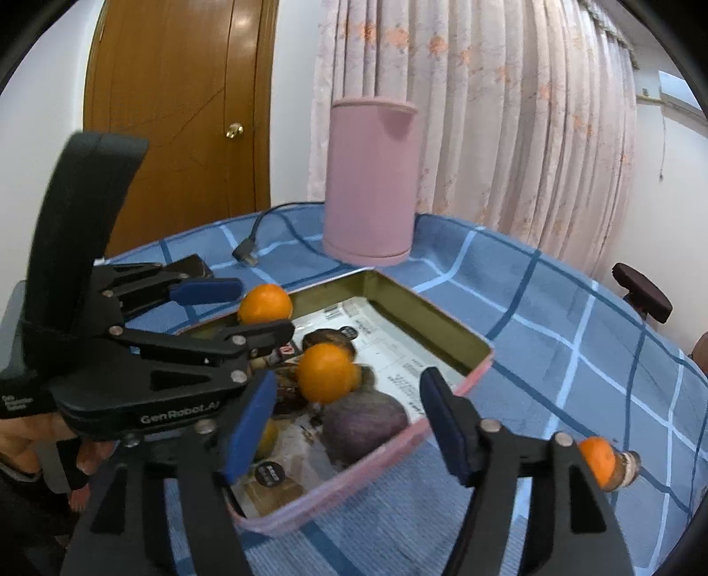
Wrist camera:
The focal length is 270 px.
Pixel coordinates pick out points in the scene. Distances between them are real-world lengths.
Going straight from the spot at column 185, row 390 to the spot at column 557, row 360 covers three hundred twenty-five millimetres.
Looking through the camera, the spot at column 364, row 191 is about three hundred twenty-five millimetres away.
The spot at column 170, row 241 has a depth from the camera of three hundred fifty-five millimetres.
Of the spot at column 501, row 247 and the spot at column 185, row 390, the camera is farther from the spot at column 501, row 247.
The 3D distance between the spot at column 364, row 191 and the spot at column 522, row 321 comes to two hundred fifty-nine millimetres.
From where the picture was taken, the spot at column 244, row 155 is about eight hundred seventy-five millimetres away.
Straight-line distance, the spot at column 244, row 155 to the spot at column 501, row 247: nine hundred forty-six millimetres.
